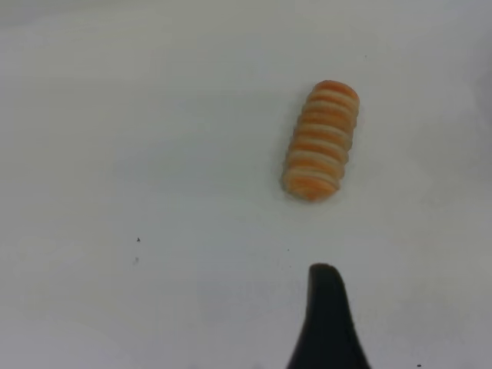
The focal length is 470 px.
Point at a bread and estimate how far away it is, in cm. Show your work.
Position in the image: (317, 159)
Edge pixels: (294, 133), (349, 148)
Size in pixels = √((349 − 294)² + (148 − 133)²) = 57 px
Real size ≈ 6.2 cm
Depth = focal length × real size ÷ size in pixels = 470 × 6.2 ÷ 57 = 51.1 cm
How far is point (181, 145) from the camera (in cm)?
53.0
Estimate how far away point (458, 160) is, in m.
0.544
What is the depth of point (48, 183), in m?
0.502
